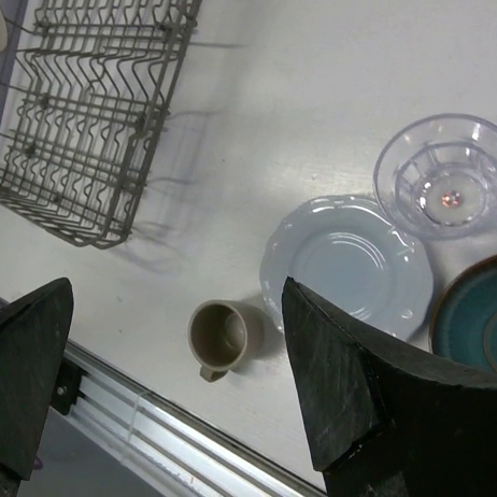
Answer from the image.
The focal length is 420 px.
Operator: In terms of horizontal position, does the blue plate at (479,324) sit left of the gripper? True or false?
Robot: false
Operator: gripper goes 5 centimeters forward, fingertips short of the small olive-brown mug? True or false?
Robot: true
Operator: Which horizontal direction in the frame leads the small olive-brown mug to the blue plate at (479,324)?
Robot: right
Operator: If the gripper were moved 4 centimeters forward, would its fingertips stop short of the blue plate at (479,324)? True or false?
Robot: true
